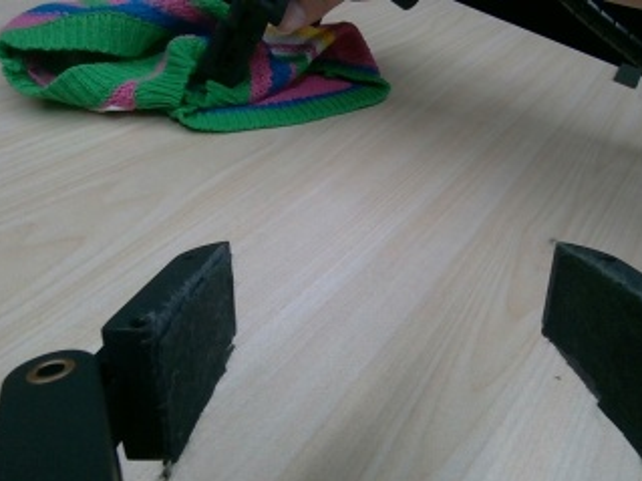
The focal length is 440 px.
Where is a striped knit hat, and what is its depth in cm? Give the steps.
Position in the image: (101, 55)
Edges: (3, 65), (375, 65)
Apparent span = 375 - 3 = 372 px
Physical span ≈ 22.0 cm
Distance = focal length · physical span / apparent span = 440 · 22.0 / 372 = 26.0 cm
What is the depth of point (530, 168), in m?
0.28
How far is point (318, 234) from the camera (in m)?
0.21
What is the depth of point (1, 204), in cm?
19.5
